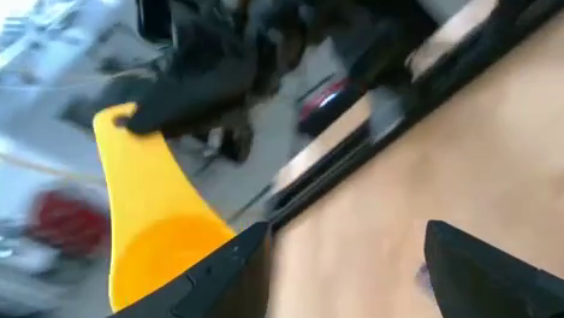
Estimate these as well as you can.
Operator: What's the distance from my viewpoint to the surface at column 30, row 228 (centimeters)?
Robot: The surface at column 30, row 228 sits about 433.8 centimeters away.
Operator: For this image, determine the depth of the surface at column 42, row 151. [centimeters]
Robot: The surface at column 42, row 151 sits about 401.3 centimeters away.
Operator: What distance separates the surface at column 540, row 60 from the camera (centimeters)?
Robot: Looks like 42.6 centimeters.
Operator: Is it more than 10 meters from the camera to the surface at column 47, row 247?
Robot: No
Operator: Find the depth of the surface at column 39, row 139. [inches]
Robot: Maybe 155.6 inches.
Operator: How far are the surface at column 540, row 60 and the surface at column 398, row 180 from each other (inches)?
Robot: Just about 8.8 inches.
